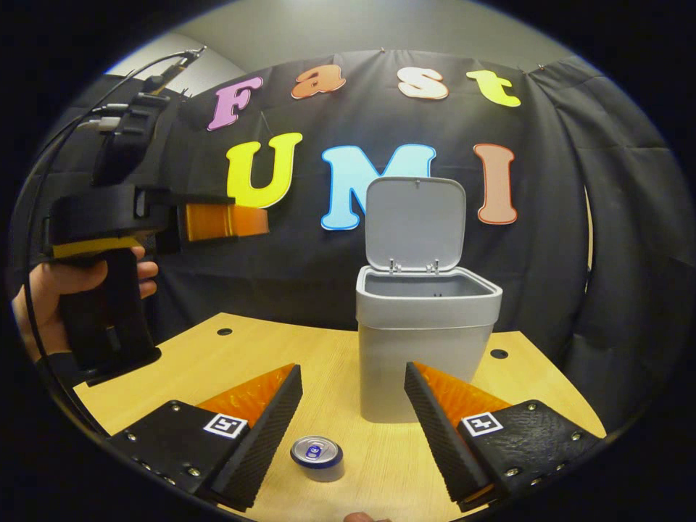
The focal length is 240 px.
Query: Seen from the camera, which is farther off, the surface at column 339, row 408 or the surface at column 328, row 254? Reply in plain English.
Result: The farther one is the surface at column 328, row 254.
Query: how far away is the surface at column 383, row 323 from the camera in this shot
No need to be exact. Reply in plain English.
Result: About 261 mm from the camera.
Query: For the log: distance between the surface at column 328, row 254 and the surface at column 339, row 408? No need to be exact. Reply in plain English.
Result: approx 495 mm
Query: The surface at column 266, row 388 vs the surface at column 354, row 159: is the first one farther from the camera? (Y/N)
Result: N
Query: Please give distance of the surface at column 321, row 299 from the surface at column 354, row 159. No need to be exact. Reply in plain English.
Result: About 516 mm apart.
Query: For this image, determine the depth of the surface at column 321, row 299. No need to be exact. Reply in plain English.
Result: Roughly 739 mm.
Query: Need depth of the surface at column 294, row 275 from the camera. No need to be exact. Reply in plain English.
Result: Around 745 mm.
